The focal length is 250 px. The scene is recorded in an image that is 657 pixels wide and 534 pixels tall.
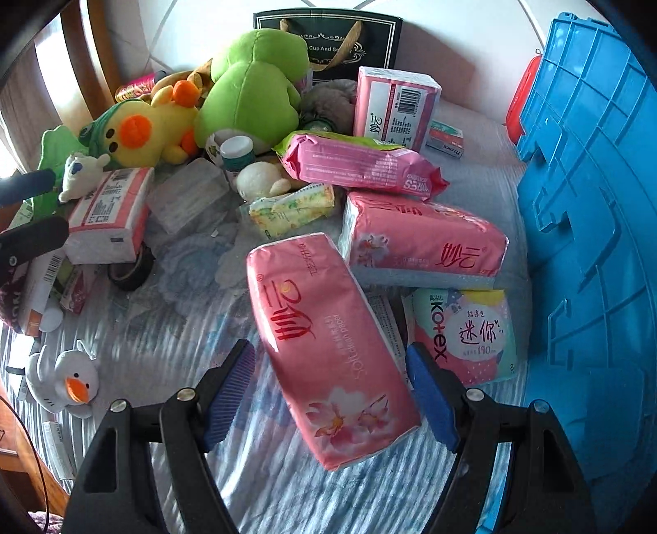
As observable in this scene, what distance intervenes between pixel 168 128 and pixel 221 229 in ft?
0.59

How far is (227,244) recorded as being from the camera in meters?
0.23

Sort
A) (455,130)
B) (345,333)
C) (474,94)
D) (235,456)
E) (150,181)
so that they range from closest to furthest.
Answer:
(345,333) → (235,456) → (150,181) → (455,130) → (474,94)

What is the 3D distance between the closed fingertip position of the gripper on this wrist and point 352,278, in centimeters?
3.8

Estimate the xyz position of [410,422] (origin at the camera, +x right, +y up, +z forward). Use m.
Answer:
(0.036, -0.063, 0.093)

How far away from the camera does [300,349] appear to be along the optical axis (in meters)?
0.11

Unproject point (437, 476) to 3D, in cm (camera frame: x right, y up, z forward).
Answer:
(8.7, -15.9, 14.1)

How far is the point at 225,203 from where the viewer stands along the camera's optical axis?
0.826 ft

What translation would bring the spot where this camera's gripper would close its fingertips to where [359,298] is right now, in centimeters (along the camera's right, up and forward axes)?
(1.4, 2.7, -0.6)

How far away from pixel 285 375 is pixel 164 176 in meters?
0.32

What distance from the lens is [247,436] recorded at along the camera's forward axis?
0.15m

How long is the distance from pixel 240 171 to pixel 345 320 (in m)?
0.20

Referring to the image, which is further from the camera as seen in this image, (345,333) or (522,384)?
(522,384)

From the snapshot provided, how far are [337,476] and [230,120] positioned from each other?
0.34 meters

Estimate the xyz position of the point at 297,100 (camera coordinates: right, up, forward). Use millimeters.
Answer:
(-40, 229, 265)

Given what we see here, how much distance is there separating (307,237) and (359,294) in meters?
0.04

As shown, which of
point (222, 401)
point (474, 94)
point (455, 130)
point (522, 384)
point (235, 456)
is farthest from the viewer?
point (474, 94)

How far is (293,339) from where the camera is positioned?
0.356ft

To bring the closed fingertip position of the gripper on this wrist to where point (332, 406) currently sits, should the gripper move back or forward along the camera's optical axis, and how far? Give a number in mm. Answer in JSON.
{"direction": "back", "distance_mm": 34}

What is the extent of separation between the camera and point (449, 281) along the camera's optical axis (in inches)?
6.34

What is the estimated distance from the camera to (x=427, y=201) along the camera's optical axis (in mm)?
211

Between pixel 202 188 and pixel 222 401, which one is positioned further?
pixel 202 188

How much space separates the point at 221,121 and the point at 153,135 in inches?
4.00

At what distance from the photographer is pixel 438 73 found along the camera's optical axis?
393 millimetres

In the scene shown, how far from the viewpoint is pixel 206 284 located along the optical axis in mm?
209

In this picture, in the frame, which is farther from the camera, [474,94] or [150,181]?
[474,94]

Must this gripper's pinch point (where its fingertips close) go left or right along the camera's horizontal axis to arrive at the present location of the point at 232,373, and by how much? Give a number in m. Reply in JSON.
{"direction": "left", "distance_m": 0.039}
